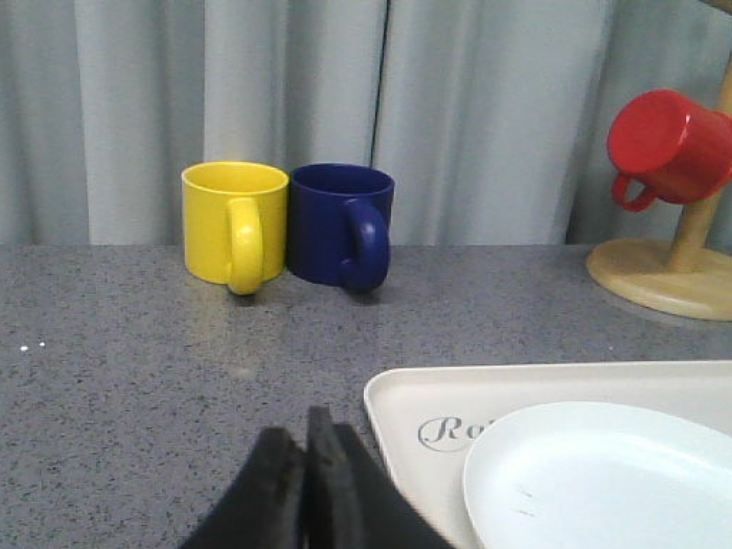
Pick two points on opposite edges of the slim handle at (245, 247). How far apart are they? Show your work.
Actual span ≈ 7.4 cm
Edge pixels: (245, 198), (245, 294)
Span in pixels = 294 − 198 = 96 px
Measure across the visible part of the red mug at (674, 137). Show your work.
Actual span ≈ 8.4 cm
Edge pixels: (670, 91), (680, 202)
Span in pixels = √((680 − 670)² + (202 − 91)²) = 111 px
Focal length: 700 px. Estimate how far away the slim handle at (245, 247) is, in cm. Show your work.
Depth = focal length × actual span / span in pixels = 700 × 7.4 / 96 = 54.0 cm
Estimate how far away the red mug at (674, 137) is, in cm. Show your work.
Depth = focal length × actual span / span in pixels = 700 × 8.4 / 111 = 53.0 cm
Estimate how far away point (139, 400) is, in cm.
43.0
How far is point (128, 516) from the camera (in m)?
0.344
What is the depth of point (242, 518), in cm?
8.8
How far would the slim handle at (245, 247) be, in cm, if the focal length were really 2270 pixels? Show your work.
Depth = focal length × actual span / span in pixels = 2270 × 7.4 / 96 = 175.0 cm
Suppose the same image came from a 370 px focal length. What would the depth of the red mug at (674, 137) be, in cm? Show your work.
Depth = focal length × actual span / span in pixels = 370 × 8.4 / 111 = 28.0 cm
